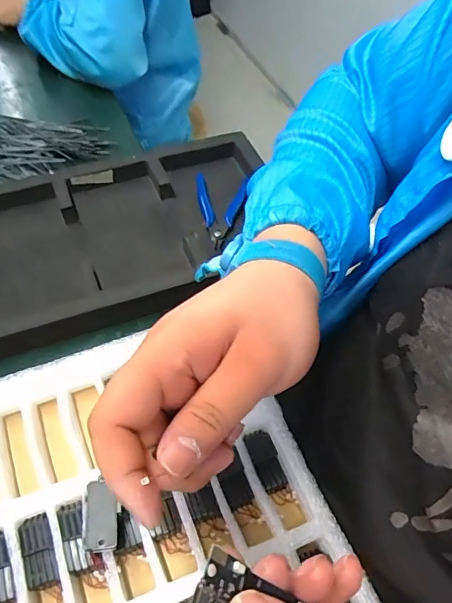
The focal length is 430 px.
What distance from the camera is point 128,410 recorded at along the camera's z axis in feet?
0.549

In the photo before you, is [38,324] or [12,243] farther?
[12,243]

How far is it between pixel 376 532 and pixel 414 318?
0.123 m

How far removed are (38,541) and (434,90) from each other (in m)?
0.359

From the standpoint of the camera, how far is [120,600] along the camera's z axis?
0.733 ft

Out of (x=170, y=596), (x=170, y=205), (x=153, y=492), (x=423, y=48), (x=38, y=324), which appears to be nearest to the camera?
(x=153, y=492)

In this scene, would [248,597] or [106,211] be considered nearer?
[248,597]

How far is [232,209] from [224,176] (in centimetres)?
7.4

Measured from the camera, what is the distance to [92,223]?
49.9 centimetres

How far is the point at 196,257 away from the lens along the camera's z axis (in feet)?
1.505

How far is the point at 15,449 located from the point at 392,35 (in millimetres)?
397

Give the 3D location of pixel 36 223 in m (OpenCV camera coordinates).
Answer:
(-0.215, -0.083, 0.501)

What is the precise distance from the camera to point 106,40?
0.657 m

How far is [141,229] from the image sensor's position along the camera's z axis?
1.643 feet

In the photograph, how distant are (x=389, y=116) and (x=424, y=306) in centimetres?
16.5

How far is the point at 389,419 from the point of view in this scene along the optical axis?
9.50 inches

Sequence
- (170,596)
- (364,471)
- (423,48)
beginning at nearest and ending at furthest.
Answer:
(170,596)
(364,471)
(423,48)

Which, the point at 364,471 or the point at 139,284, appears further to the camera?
the point at 139,284

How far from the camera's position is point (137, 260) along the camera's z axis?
1.496ft

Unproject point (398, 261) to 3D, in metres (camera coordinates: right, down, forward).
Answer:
(0.103, -0.021, 0.267)

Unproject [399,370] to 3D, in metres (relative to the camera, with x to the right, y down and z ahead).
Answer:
(0.096, 0.041, 0.239)

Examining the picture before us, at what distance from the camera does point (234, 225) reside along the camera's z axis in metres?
0.514

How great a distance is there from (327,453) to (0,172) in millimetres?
537
